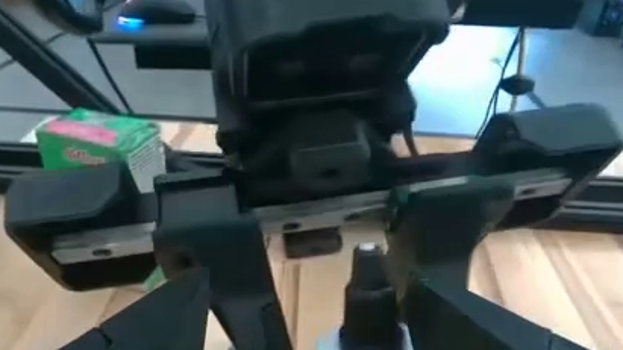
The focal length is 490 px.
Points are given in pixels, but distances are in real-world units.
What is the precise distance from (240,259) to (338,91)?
0.055 m

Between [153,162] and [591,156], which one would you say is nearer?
[591,156]

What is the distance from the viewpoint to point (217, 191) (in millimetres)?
139

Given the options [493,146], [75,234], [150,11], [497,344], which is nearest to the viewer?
[497,344]

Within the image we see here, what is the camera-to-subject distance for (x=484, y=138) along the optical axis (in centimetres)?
16.3

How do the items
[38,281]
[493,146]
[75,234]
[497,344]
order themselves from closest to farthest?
[497,344], [75,234], [493,146], [38,281]

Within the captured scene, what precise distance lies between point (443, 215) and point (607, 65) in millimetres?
4518

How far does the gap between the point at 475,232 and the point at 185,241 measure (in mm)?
81

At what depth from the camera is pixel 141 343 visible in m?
0.066

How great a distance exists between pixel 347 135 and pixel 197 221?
1.92 inches

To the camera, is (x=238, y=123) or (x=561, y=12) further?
(x=561, y=12)

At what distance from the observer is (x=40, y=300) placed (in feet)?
1.112

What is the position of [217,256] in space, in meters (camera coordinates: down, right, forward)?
(0.022, -0.025, 0.127)

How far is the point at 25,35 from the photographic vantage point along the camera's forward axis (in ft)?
1.272

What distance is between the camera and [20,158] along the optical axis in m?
0.483

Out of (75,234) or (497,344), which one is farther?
(75,234)

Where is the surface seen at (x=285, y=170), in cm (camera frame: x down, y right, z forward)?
(-0.1, -0.8, 14.7)

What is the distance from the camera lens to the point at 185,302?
0.083 m

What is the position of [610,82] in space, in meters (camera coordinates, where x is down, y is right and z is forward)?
(-0.635, 2.066, 3.620)

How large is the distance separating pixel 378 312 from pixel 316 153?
0.164 ft

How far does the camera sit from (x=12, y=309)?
1.081ft

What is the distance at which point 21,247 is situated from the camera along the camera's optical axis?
0.131 metres

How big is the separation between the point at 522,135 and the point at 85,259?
0.137 metres
